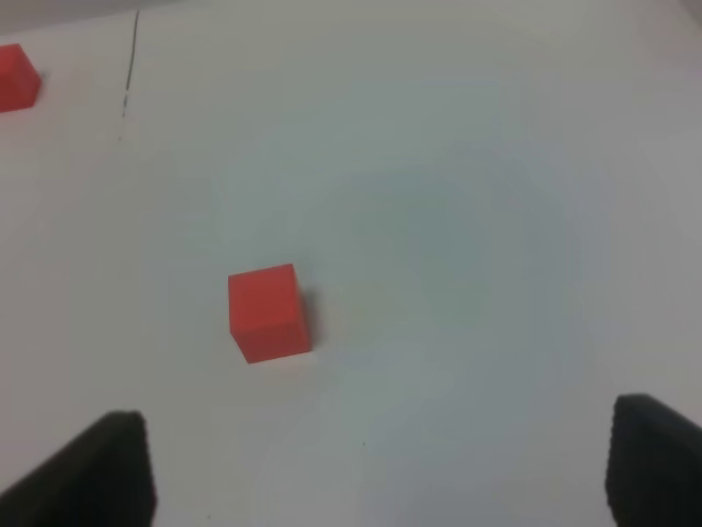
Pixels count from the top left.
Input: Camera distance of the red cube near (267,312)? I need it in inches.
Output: about 14.7 inches
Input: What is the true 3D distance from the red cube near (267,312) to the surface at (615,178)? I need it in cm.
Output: about 26.6 centimetres
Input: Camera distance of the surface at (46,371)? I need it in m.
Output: about 0.410 metres
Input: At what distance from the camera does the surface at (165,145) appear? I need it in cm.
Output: about 53.7 centimetres
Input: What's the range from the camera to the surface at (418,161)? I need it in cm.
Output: about 50.1 centimetres
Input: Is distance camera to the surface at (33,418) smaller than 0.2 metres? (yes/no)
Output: no
